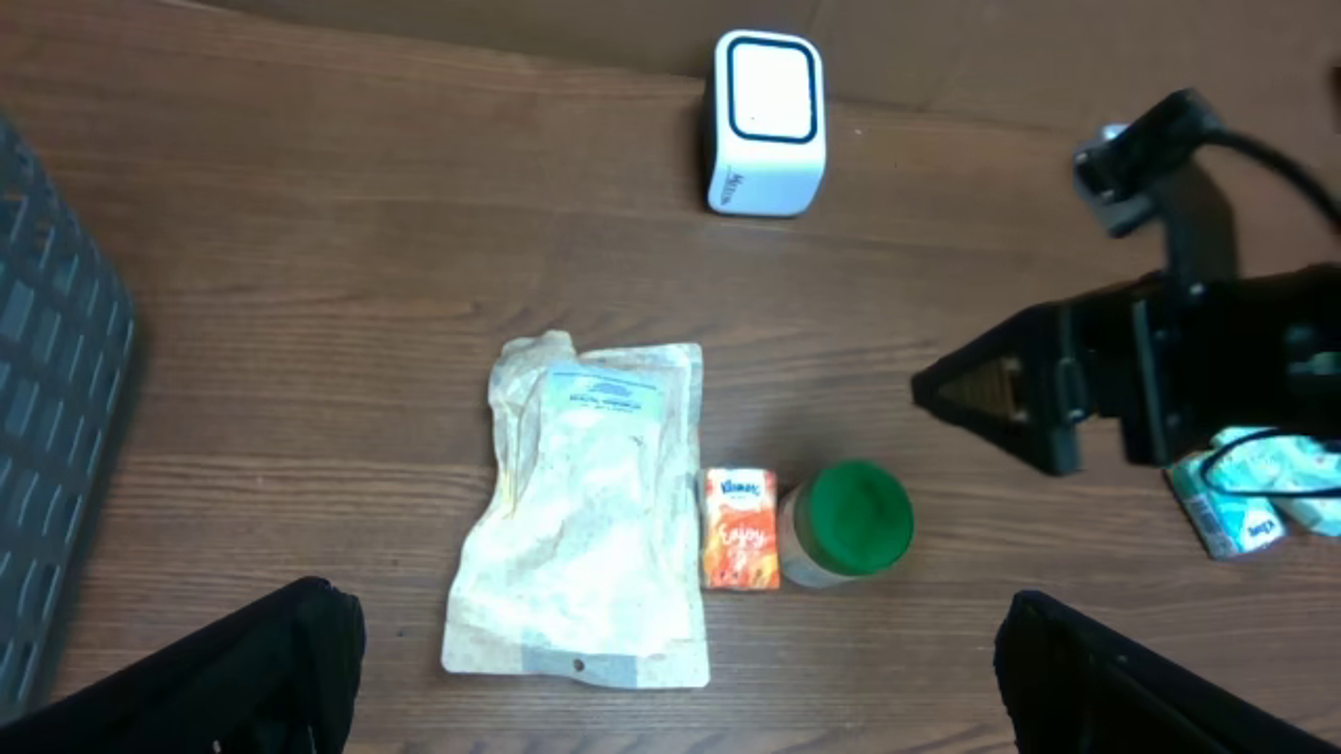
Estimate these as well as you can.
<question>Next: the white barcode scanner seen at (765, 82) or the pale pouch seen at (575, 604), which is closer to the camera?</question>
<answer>the pale pouch</answer>
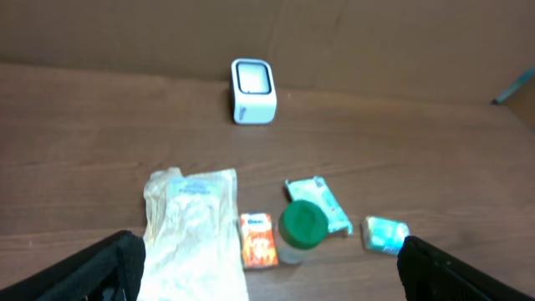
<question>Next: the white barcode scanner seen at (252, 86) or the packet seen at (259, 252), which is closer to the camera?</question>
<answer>the packet</answer>
